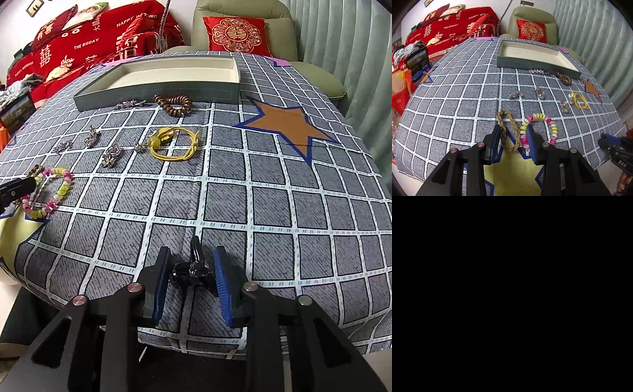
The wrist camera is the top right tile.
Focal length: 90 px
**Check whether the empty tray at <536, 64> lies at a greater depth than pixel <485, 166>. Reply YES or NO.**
YES.

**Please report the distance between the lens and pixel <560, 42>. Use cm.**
Roughly 116.6cm.

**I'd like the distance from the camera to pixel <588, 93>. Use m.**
Roughly 0.245m.

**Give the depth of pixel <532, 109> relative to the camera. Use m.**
Roughly 0.170m.

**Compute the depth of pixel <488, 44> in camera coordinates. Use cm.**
Roughly 40.2cm.

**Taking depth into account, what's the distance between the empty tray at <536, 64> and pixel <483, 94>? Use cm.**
Roughly 16.6cm.

